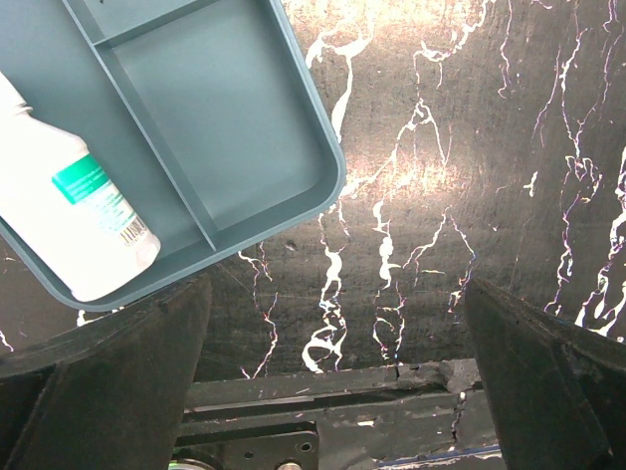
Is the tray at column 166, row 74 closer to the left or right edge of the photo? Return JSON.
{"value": "left"}
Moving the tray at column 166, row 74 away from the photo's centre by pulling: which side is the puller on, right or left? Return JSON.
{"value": "left"}
